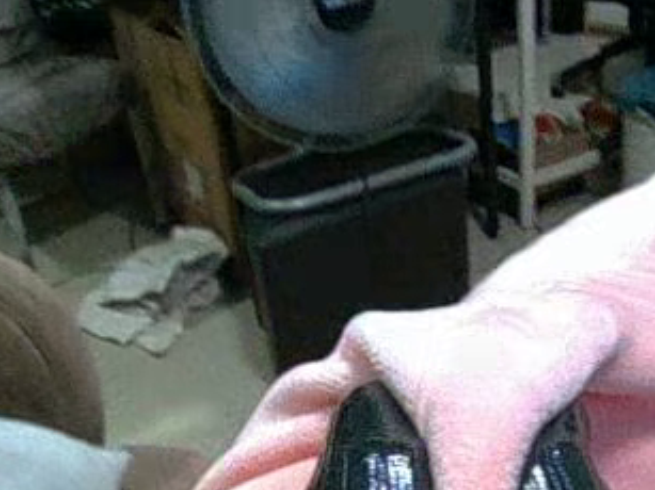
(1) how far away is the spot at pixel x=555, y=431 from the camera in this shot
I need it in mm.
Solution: I'd estimate 73 mm.
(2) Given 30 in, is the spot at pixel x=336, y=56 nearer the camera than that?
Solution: No.
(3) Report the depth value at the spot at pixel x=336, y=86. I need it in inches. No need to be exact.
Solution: It's 54 in away.
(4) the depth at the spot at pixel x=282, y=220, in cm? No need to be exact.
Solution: Roughly 135 cm.
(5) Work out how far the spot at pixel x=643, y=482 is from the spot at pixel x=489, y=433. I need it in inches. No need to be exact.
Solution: Estimated: 2 in.
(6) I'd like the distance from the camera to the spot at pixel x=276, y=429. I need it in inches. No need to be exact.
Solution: Roughly 5 in from the viewpoint.
